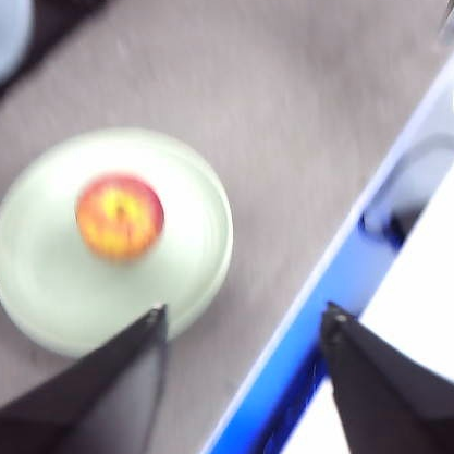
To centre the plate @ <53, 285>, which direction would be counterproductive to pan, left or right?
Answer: right
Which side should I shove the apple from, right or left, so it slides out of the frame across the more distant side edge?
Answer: left
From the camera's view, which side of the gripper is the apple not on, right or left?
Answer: right
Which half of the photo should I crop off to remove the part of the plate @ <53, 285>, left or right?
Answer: left
